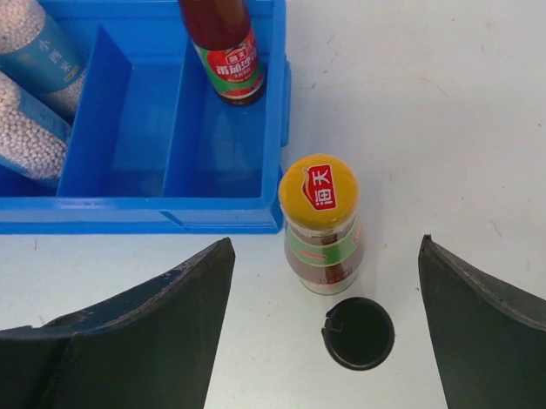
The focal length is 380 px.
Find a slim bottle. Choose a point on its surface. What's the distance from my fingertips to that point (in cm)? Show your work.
Where the fingertips would meet: pixel (324, 251), depth ~ 14.9 cm
Slim bottle: pixel (216, 19), depth ~ 27.2 cm
Forward = object depth - fingertip depth = 27.2 - 14.9 = 12.3 cm
Right of the fingertips ~ -8.0 cm
Down from the fingertips ~ -15.5 cm
Total distance = sqrt(forward**2 + right**2 + down**2) = sqrt(12.3**2 + (-8.0)**2 + (-15.5)**2) = 21.3 cm
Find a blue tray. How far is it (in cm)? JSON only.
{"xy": [172, 171], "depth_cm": 30.1}
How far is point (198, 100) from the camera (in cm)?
35.9
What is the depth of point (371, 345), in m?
0.212
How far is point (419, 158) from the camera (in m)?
0.360
